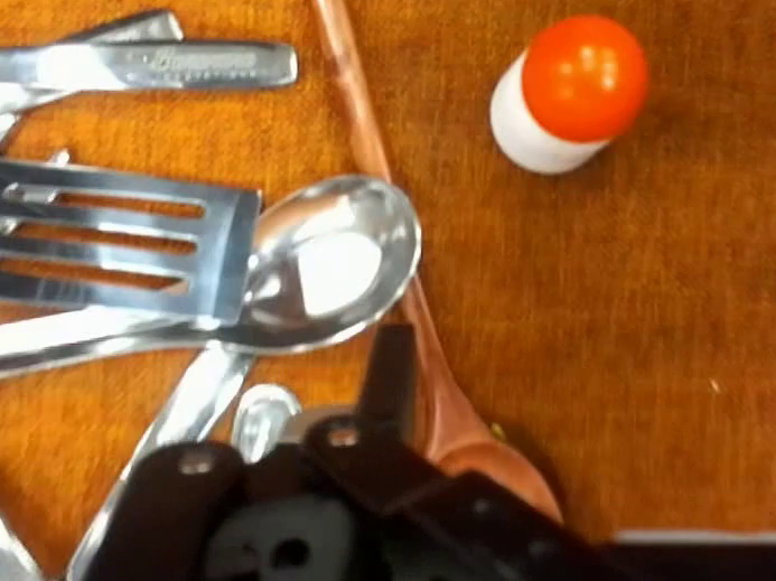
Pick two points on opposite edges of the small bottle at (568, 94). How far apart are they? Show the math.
Actual size ≈ 2.9 cm
Edges: (531, 45), (606, 144)
Apparent size = √((606 − 531)² + (144 − 45)²) = 124 px
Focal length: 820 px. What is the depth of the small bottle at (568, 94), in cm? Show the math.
Distance = focal length × actual size / apparent size = 820 × 2.9 / 124 = 19.2 cm
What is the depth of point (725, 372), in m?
0.247
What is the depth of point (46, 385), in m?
0.227
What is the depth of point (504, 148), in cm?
23.4
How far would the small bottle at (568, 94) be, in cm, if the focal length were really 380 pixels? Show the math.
Distance = focal length × actual size / apparent size = 380 × 2.9 / 124 = 8.9 cm
